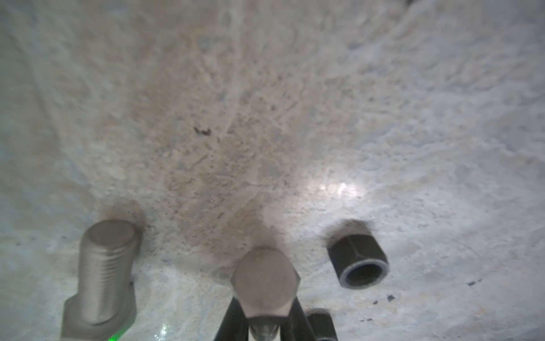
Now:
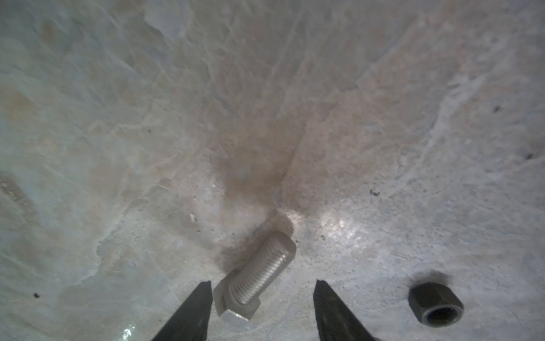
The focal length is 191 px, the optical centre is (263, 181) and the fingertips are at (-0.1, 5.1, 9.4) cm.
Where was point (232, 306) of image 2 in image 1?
[73, 332]
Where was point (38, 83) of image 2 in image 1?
out of view
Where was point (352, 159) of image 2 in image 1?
[133, 83]
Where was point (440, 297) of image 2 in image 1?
[354, 252]
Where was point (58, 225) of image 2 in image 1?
out of view
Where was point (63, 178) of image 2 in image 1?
out of view
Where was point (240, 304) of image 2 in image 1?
[89, 325]
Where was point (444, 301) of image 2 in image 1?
[359, 257]
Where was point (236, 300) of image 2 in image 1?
[82, 322]
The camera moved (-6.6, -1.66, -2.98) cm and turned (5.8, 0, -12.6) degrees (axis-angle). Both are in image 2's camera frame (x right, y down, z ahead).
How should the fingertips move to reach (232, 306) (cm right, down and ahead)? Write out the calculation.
In image 1: (73, 332)
Lens distortion: small
With the camera's turn undone = (73, 332) rotated by (-5.8, 0, 12.6) degrees = (25, 315)
Disparity in x = 25 - 232 = -207 px
Pixels from centre = 25 - 263 = -238 px
Depth = (focal length * move right - pixels from centre * move ahead) / disparity = (191 * (-6.6) - (-238) * (-2.98)) / (-207) = (-1260.6 - 709.24) / (-207) = -1969.84 / (-207) = 9.5 cm
Right of the camera ~ -1.5 cm
Down from the camera ~ 5.8 cm
From the fingertips = (right, down, depth) - fingertips = (-1.5, 5.8, 9.5) - (-0.1, 5.1, 9.4) = (-1.4, 0.7, 0.1) cm
Between the fingers? yes
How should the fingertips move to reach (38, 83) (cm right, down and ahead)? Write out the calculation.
In image 1: out of view, so can't triangulate
Estimated depth ~ 7.7 cm
Right of the camera ~ -9.0 cm
Down from the camera ~ -3.7 cm
From the fingertips = (right, down, depth) - fingertips = (-9.0, -3.7, 7.7) - (-0.1, 5.1, 9.4) = (-8.9, -8.8, -1.7) cm
Between the fingers? no
